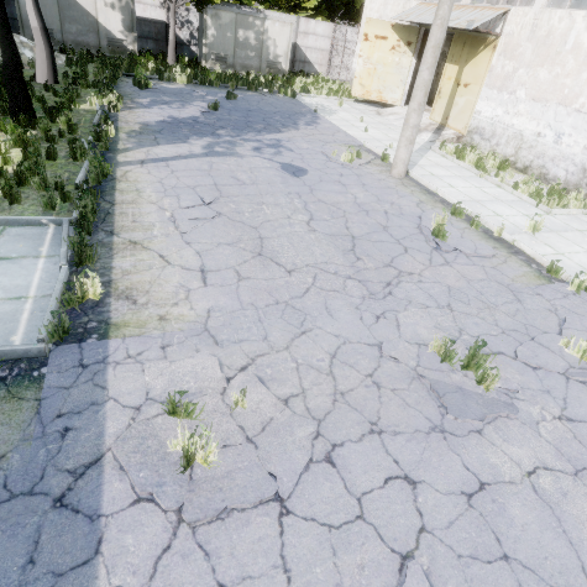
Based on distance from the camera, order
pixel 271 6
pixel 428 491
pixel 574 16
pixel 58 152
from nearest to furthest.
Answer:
pixel 428 491
pixel 58 152
pixel 574 16
pixel 271 6

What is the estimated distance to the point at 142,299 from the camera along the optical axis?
18.5 ft

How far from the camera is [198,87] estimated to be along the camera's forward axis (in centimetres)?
1871

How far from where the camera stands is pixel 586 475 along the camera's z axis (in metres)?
4.27

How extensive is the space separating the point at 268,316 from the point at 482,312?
11.8 feet

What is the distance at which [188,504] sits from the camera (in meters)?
3.54

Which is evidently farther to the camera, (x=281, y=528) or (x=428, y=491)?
(x=428, y=491)

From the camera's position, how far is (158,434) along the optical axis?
4.06 metres

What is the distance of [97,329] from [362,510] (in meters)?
3.66

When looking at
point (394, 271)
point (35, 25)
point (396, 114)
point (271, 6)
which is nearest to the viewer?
point (394, 271)

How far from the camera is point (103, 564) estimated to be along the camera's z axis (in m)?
3.19

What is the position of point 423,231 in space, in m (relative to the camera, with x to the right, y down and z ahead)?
(2.95, -1.42, 8.70)

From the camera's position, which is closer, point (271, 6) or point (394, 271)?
point (394, 271)

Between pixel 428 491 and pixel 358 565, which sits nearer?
pixel 358 565

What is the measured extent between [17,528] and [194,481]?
1.30 metres

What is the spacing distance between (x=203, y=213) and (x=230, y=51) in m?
20.2

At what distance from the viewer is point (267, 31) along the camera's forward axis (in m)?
23.0

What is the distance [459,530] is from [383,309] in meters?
3.15

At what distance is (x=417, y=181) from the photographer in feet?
38.6

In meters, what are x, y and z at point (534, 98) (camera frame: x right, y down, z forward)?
(8.98, -7.28, 13.63)

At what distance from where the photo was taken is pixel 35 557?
3.18 meters

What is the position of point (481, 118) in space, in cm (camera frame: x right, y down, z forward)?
(810, -758, 1598)

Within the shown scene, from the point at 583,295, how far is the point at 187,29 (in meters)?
27.6
